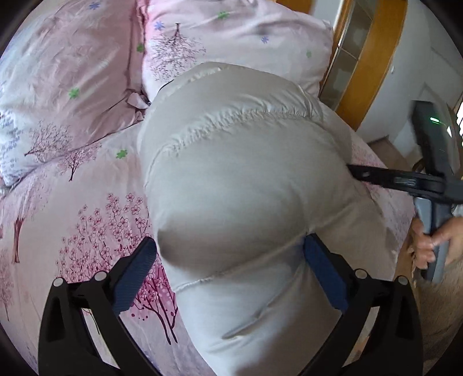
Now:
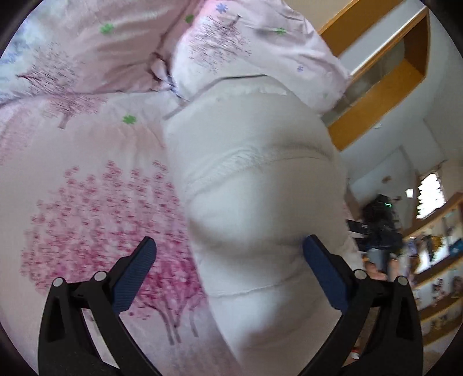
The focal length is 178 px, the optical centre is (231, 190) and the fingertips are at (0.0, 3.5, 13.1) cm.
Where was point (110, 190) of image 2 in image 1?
[111, 216]
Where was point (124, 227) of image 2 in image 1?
[123, 244]
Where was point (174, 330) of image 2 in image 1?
[171, 330]
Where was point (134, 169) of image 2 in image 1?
[129, 194]
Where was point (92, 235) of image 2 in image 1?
[100, 254]
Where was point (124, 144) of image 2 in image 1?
[119, 175]
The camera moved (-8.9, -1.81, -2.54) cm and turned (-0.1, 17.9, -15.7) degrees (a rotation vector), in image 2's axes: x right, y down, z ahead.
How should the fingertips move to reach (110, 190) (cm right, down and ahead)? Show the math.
Same point in image 1: (111, 216)
Lens distortion: too large to triangulate
Depth ~ 17.3 cm
Right of the camera ~ -14.1 cm
Down from the camera ~ 0.0 cm
Offset = (right, down, depth) - fingertips = (-14.1, 0.0, 17.3) - (0.0, 3.5, 13.1) = (-14.1, -3.5, 4.2) cm
Between the fingers? no
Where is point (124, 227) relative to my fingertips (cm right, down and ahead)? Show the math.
Same point in image 1: (123, 244)
Lens distortion: too large to triangulate
Depth ~ 16.5 cm
Right of the camera ~ -11.6 cm
Down from the camera ~ 4.1 cm
Offset = (right, down, depth) - fingertips = (-11.6, 4.1, 16.5) - (0.0, 3.5, 13.1) = (-11.6, 0.6, 3.4) cm
Between the fingers? no
